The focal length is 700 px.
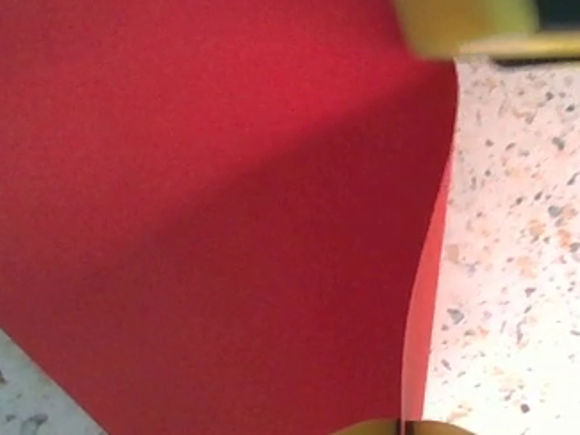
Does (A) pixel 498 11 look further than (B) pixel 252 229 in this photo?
No

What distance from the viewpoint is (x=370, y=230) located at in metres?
0.15

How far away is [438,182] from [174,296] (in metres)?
0.06

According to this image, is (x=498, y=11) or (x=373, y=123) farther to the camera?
(x=373, y=123)

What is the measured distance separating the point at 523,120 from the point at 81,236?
0.325 ft

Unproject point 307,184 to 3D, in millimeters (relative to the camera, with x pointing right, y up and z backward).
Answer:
(4, 7, -151)

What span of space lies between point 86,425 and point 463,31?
11.1cm

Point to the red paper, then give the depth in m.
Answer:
[131, 120], 0.151 m

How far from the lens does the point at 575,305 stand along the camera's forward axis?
150 mm

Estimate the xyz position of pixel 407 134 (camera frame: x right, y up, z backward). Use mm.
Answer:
(26, 18, -153)

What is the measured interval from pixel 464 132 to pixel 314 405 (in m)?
0.07

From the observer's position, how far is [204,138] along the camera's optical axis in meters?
0.15

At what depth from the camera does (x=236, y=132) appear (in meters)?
0.15

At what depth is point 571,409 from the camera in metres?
0.15

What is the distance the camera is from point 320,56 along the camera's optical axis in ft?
0.50

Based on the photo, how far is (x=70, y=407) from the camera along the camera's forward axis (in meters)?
0.15

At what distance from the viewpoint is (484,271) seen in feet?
0.49
